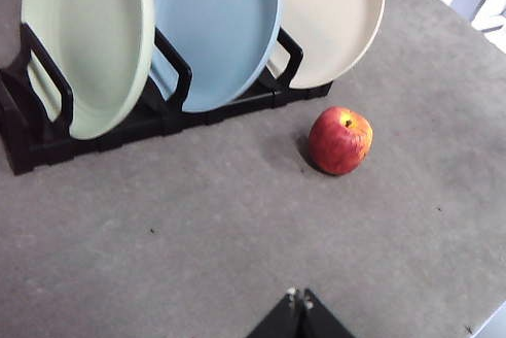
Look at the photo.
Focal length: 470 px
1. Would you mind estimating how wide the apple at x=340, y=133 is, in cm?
about 6.8 cm
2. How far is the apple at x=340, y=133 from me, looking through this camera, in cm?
about 51.2 cm
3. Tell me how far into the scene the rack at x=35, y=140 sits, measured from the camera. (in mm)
about 432 mm
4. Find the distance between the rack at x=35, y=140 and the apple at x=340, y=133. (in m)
about 0.300 m
